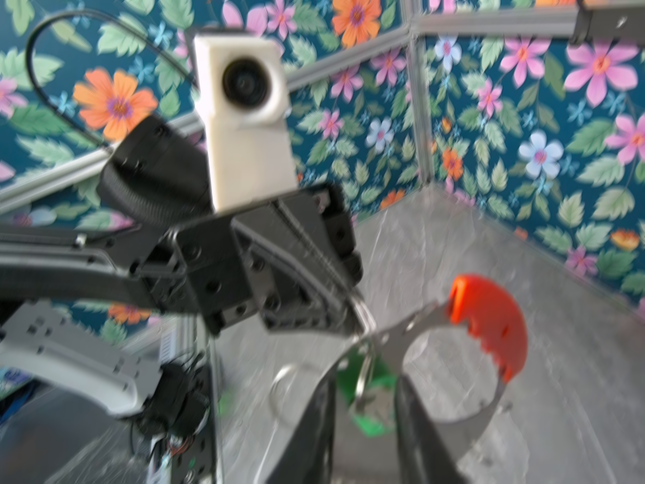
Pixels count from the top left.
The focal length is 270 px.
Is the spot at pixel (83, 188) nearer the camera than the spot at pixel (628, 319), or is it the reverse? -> The spot at pixel (628, 319).
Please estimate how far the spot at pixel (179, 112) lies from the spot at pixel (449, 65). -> 590 millimeters.
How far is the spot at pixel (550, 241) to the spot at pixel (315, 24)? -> 668 millimeters.
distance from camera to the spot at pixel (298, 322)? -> 141 millimeters.
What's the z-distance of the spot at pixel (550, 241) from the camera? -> 521 millimeters.
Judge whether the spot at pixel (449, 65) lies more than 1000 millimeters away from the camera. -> No.
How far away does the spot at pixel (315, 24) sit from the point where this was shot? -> 575 millimeters.
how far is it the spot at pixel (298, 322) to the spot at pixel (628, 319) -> 583 millimeters.
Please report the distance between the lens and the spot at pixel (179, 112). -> 589 millimeters.
